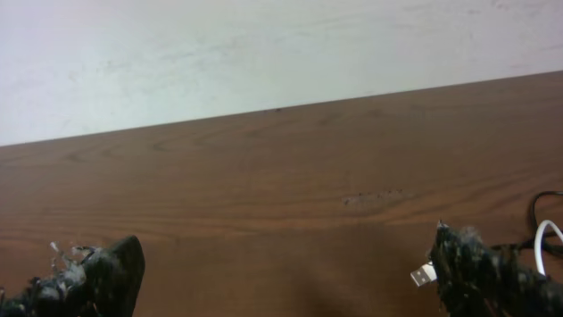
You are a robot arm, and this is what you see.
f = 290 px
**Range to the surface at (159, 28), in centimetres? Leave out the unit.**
53.6

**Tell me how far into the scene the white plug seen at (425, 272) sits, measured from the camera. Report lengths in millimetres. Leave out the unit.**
256

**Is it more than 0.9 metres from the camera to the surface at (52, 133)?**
No.

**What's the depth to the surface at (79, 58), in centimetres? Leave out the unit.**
58.2

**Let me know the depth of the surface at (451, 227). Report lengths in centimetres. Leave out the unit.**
29.1

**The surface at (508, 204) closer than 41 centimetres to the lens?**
Yes.

